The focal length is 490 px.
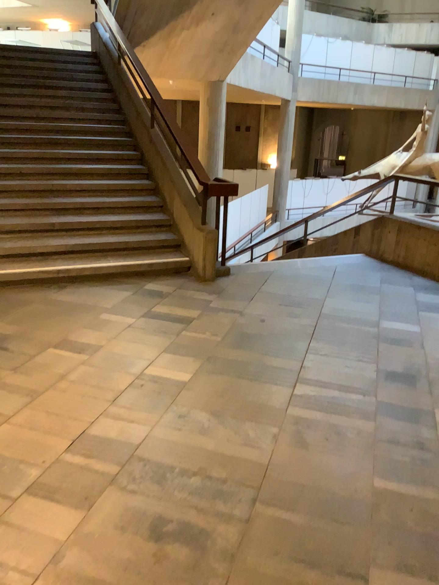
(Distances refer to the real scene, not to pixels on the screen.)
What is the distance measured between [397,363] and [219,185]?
2251mm

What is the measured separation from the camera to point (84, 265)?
14.8ft

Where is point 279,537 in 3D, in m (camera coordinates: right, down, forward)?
(0.23, 0.94, 1.82)

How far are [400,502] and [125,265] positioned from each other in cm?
331

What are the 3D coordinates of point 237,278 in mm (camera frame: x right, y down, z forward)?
(186, -71, 4734)

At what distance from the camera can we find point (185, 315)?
3.86 metres

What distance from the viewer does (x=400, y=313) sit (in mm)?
4105

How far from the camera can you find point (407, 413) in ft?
8.69

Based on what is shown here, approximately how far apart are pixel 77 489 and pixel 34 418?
0.60 meters

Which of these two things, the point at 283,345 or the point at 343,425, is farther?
the point at 283,345

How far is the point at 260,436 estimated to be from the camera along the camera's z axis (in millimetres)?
2412

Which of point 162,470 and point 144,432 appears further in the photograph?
point 144,432

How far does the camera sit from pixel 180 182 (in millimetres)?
4898

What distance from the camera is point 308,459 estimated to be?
226 cm

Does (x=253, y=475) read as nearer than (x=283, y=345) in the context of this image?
Yes

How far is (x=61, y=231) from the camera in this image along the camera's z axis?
4836 mm

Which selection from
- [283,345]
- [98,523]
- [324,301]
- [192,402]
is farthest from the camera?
[324,301]

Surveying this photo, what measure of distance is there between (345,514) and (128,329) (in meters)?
2.09

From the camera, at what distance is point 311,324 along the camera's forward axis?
3814 mm

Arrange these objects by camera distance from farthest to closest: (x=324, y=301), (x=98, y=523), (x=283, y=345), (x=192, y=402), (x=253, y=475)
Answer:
(x=324, y=301), (x=283, y=345), (x=192, y=402), (x=253, y=475), (x=98, y=523)

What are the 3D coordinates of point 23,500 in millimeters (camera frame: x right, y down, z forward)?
(-779, 853, 1938)

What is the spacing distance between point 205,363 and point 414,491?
1434mm

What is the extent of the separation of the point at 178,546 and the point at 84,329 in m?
2.05
